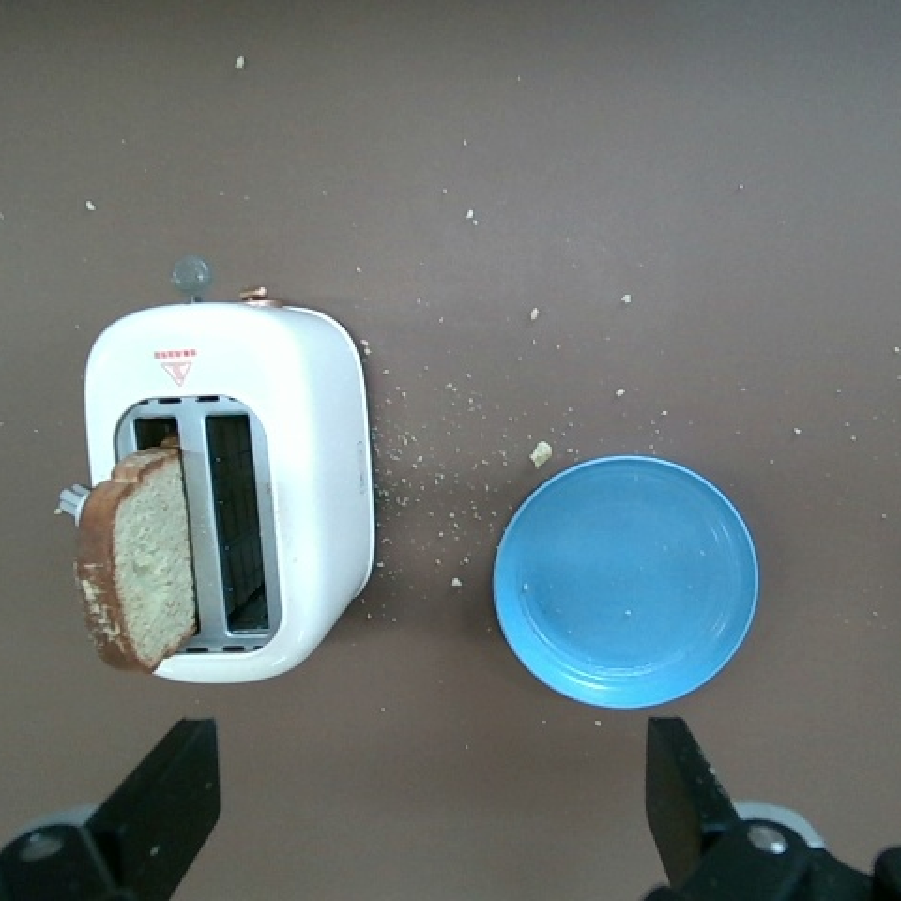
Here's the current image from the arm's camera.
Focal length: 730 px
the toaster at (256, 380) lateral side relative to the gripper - left
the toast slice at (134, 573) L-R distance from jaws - left by 6.4 inches
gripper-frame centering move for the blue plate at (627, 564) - right by 4.8 inches; down by 2.1 inches
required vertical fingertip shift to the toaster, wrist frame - up by 3.3 inches
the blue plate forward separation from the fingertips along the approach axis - 15.5 inches
